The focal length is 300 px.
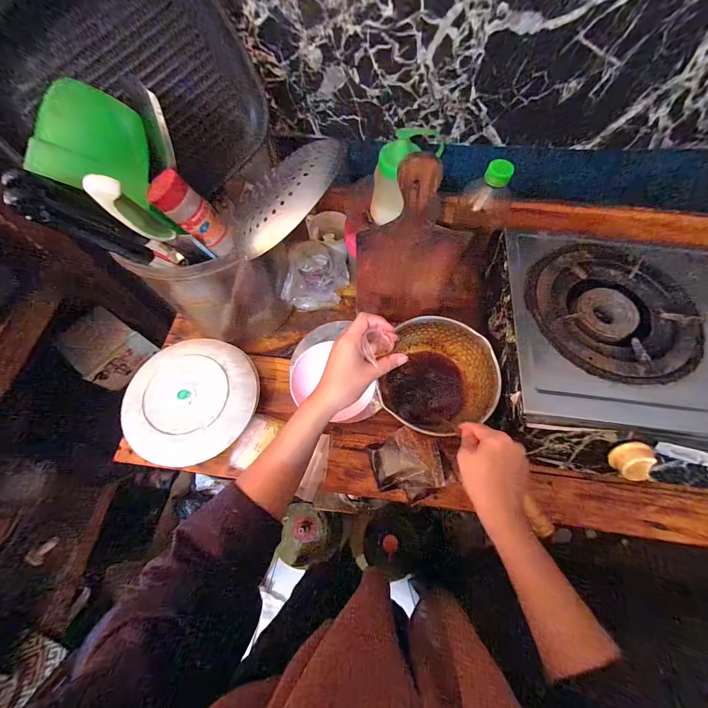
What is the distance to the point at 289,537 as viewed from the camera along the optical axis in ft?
3.480

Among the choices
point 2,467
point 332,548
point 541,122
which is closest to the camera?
point 541,122

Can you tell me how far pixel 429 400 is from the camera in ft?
1.678

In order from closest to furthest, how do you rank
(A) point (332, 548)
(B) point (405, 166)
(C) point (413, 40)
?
(B) point (405, 166)
(C) point (413, 40)
(A) point (332, 548)

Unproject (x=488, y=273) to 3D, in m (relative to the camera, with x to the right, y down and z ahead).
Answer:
(0.255, -0.153, 0.576)

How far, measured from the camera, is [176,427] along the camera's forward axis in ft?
1.448

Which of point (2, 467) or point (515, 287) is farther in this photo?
point (2, 467)

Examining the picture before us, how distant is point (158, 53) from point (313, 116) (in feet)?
0.730

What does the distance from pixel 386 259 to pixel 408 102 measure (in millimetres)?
247

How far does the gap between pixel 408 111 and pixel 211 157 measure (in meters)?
0.306

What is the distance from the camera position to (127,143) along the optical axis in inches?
12.42

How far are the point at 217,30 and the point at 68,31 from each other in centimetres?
14.4

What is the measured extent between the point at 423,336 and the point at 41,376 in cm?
90.3

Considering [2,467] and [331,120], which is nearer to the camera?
[331,120]

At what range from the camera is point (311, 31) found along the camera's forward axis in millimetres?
399

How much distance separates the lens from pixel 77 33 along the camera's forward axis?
0.288m

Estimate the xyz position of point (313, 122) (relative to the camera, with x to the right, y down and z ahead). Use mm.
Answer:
(-66, -378, 497)

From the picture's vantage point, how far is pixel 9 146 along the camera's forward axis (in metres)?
0.300

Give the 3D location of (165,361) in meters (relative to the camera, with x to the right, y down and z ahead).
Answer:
(-0.290, 0.012, 0.469)

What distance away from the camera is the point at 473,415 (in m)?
0.473

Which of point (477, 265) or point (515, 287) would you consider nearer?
point (515, 287)

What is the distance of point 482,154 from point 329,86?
0.277m

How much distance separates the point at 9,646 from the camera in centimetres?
68.6
